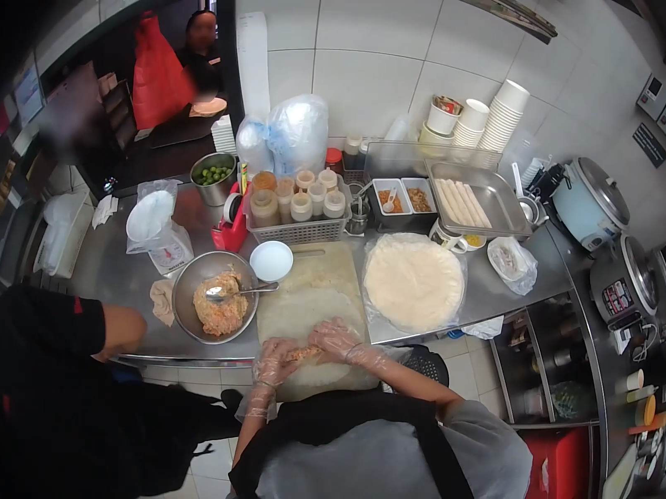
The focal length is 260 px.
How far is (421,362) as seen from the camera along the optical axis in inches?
37.14

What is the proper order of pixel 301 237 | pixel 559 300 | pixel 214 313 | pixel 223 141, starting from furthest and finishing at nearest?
pixel 559 300 > pixel 223 141 > pixel 301 237 > pixel 214 313

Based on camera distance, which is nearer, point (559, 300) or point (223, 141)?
point (223, 141)

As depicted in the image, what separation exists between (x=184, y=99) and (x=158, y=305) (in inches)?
35.32

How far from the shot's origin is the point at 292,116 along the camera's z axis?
1.830ft

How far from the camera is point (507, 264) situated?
25.47 inches

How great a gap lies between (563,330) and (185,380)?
218.7cm

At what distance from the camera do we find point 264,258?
23.39 inches

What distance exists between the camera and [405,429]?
217 millimetres

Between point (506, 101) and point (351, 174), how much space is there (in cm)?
57.1

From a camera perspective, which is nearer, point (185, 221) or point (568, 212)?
point (185, 221)

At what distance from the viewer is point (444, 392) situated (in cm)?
37.2

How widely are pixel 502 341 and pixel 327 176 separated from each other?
1.422 metres

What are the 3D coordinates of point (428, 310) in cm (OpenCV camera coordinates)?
(23.8, 15.5, 60.3)

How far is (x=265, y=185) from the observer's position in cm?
59.3

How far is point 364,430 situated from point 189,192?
79.3 cm

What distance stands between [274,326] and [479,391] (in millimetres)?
1411

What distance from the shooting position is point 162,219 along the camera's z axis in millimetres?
513

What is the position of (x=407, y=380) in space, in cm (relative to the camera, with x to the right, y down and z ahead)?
(12.7, 23.6, 40.3)

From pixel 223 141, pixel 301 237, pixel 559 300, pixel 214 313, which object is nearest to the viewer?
pixel 214 313

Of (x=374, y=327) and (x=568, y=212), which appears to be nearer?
(x=374, y=327)

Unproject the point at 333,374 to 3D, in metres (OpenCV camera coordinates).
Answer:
(-0.005, 0.284, 0.537)

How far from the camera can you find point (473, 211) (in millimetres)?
661
